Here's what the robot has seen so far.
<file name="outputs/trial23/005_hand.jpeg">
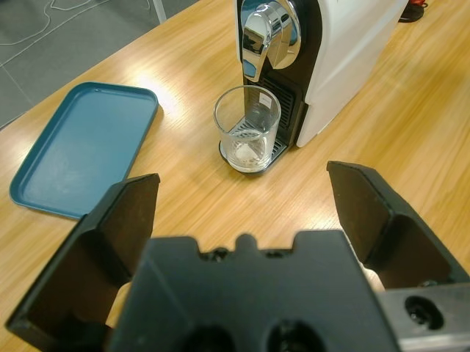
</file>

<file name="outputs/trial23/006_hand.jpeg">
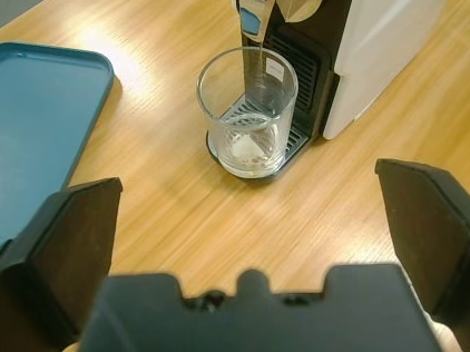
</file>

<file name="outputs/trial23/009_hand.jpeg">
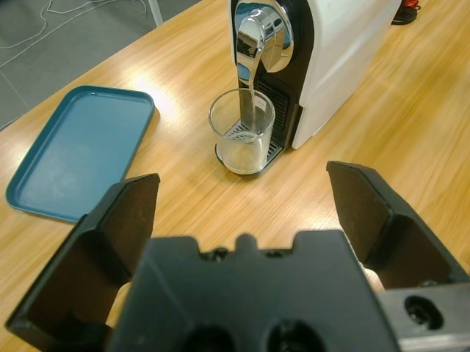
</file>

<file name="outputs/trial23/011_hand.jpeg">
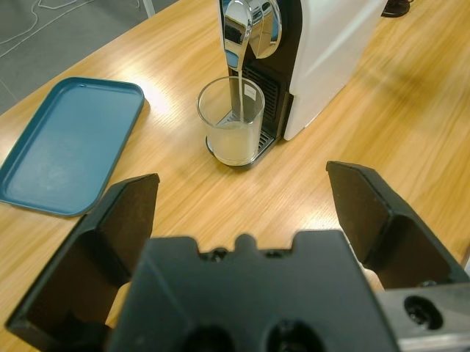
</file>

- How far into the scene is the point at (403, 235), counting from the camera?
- Approximately 2.7in
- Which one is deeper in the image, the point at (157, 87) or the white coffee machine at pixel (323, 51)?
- The point at (157, 87)
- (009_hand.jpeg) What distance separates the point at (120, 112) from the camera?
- Approximately 14.9in
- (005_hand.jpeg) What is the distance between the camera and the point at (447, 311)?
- Approximately 1.8in
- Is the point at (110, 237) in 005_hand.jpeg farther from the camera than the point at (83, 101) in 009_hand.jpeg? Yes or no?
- No
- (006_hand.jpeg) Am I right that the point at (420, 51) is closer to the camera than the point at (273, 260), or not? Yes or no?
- No
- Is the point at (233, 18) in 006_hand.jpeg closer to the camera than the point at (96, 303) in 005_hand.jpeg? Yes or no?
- No
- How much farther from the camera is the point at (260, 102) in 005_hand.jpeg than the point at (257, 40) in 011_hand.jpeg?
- 2.9in
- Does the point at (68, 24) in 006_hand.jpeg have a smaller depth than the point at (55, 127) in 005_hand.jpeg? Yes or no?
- No
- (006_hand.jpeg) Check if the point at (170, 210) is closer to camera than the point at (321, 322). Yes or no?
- No
